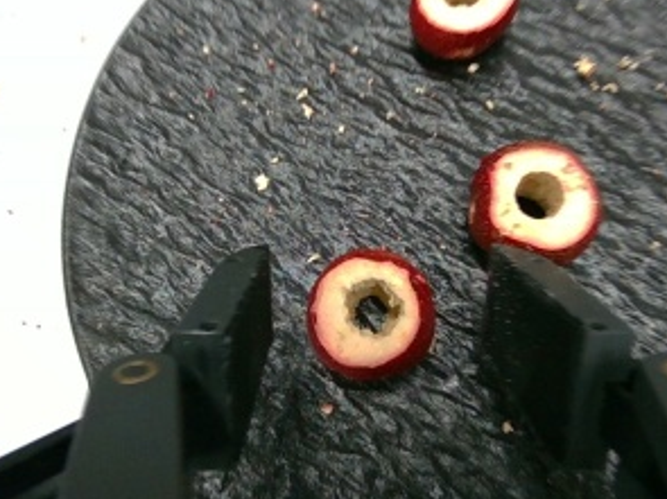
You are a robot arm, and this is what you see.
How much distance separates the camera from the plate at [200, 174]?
~14cm

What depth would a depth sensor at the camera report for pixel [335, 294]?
~11cm

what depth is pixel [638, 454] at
~6cm

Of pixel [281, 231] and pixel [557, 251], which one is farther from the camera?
pixel [281, 231]

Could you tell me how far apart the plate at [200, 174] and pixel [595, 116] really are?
~11cm

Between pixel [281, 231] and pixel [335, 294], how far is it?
~3cm

